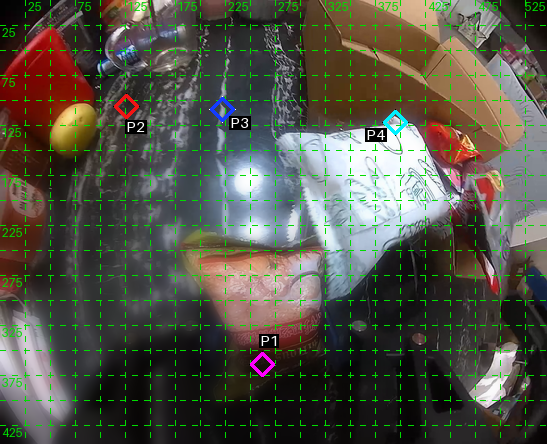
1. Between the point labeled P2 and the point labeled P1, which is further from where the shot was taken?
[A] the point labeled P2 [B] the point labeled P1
A
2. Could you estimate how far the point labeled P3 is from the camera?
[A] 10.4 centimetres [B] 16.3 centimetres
B
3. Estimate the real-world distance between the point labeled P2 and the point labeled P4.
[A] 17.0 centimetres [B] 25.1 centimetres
B
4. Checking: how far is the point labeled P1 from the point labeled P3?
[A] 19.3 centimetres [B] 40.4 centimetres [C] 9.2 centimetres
A
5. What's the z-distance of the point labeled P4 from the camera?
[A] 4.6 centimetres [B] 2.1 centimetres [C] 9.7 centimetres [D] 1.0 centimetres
C
